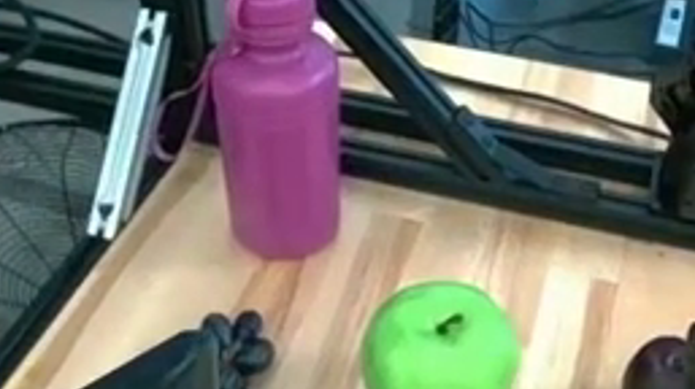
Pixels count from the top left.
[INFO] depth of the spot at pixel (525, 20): 232.0 cm.
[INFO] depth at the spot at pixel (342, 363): 50.2 cm.
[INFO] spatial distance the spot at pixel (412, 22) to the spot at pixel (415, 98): 138.0 cm.
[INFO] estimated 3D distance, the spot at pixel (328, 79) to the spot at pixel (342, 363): 16.1 cm.
